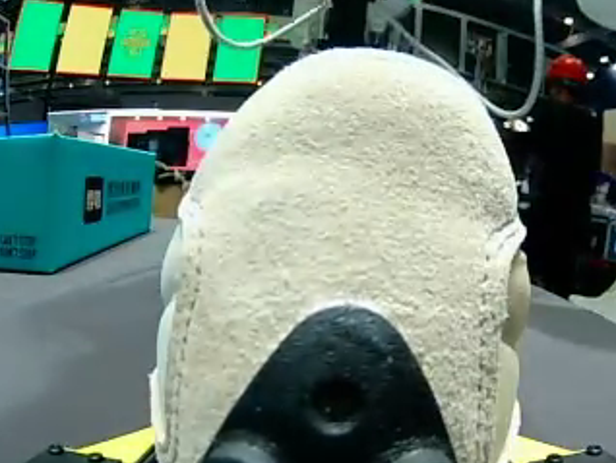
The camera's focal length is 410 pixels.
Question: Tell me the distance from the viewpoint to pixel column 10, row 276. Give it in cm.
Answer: about 34 cm

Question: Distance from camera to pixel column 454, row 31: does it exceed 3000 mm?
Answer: no

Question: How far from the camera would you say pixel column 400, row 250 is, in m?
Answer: about 0.06 m

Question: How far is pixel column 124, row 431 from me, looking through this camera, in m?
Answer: about 0.14 m

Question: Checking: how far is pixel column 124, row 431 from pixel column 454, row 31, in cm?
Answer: about 279 cm

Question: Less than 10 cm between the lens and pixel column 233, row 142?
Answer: yes

